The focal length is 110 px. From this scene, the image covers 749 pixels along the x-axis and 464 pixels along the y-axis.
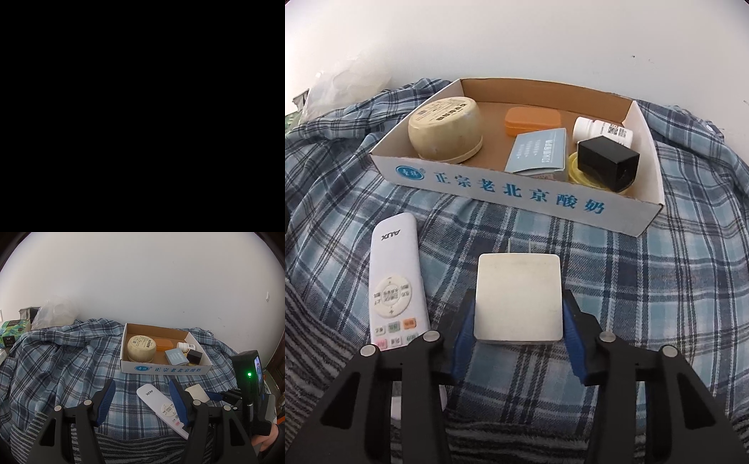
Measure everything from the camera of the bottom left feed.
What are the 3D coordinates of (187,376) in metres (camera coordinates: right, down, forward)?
(0.119, 0.064, 0.263)

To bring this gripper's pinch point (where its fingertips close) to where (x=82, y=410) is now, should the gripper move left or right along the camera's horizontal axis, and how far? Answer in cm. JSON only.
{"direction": "left", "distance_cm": 4.2}

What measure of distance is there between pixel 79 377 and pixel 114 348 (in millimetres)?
132

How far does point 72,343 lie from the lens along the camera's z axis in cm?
25.2

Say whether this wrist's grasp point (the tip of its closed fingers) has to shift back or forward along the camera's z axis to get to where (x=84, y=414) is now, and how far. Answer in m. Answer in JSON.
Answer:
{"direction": "back", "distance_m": 0.072}

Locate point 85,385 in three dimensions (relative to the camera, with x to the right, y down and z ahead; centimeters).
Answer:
(-11.0, 6.4, 18.6)

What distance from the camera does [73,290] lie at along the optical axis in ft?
1.005

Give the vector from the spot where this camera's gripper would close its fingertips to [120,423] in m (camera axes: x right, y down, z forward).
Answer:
(-0.037, 0.085, 0.024)

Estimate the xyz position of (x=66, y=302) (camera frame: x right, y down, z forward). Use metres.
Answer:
(-0.261, -0.171, 0.282)

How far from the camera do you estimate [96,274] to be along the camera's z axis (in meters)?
0.293

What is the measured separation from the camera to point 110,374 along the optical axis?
23.9 cm

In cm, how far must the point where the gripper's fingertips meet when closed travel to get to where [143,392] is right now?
8.1

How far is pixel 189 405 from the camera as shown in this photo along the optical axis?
0.069 meters

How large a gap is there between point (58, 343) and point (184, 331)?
1.364 feet

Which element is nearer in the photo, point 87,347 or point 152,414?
point 152,414

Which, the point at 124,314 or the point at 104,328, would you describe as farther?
the point at 124,314

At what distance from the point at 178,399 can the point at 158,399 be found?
11.5 cm

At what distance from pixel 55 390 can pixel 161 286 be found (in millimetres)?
457

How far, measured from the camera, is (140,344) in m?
0.255

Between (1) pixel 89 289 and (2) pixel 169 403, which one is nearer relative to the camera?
(2) pixel 169 403

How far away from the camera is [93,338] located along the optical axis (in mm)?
302

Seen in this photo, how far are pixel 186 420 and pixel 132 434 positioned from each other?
0.417ft

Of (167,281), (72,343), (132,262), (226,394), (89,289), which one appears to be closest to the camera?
(226,394)

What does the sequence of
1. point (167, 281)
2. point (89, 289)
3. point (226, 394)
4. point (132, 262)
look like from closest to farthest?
point (226, 394) < point (132, 262) < point (89, 289) < point (167, 281)

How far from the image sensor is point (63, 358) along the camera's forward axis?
0.235 meters

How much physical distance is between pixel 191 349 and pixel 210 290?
33.6 cm

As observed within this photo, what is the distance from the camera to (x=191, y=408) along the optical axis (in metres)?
0.068
